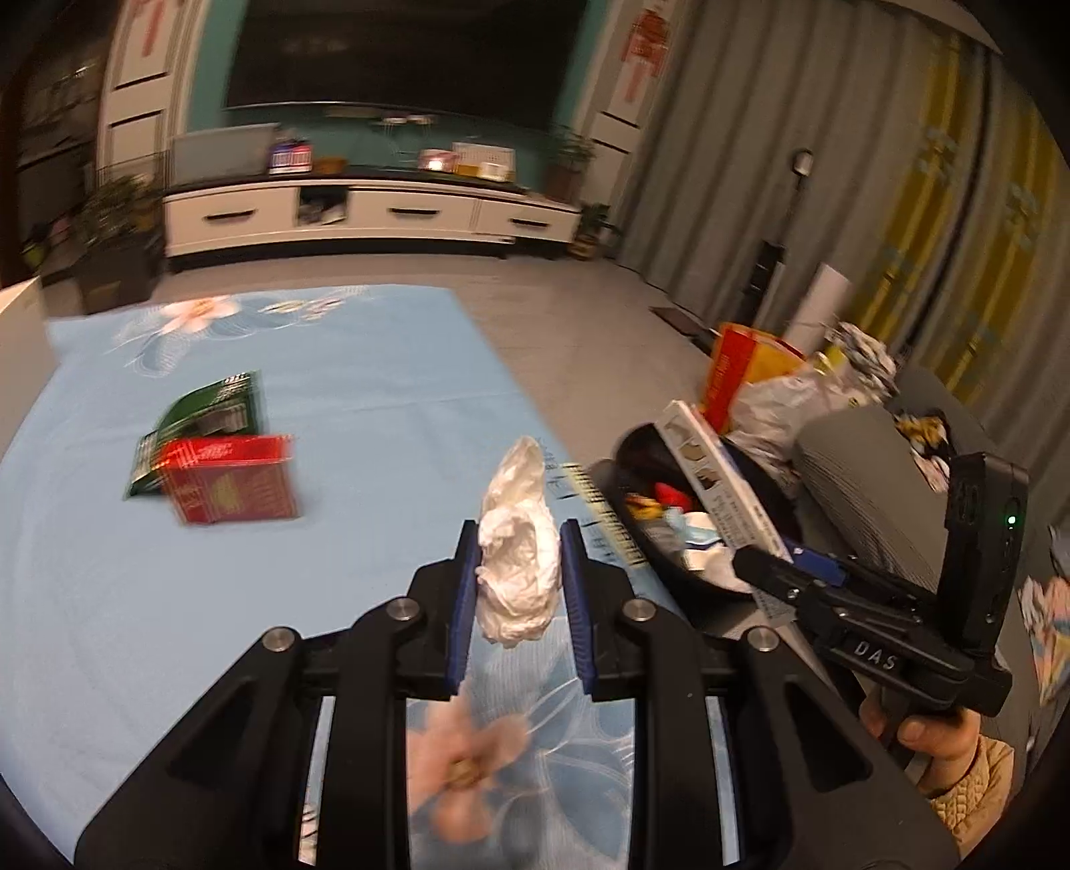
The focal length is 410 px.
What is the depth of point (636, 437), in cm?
39.8
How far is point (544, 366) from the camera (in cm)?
129.9
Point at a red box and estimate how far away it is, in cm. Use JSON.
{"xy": [231, 479], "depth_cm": 19.7}
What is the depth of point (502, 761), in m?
0.16
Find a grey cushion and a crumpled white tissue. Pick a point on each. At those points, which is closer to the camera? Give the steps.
Grey cushion: pixel (863, 482), depth ≈ 55.1 cm
Crumpled white tissue: pixel (519, 569), depth ≈ 10.7 cm
Compare the depths: 10.7 < 55.1
Closer to the camera: crumpled white tissue
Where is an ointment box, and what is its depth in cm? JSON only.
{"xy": [723, 469], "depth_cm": 18.6}
